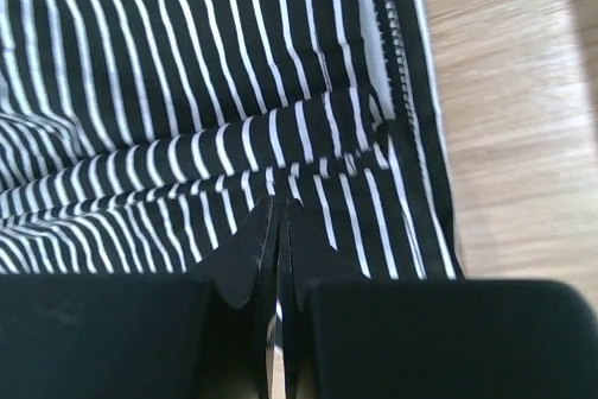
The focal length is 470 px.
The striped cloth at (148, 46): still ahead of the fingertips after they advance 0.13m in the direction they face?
No.
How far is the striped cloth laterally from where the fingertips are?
Left 0.052m.
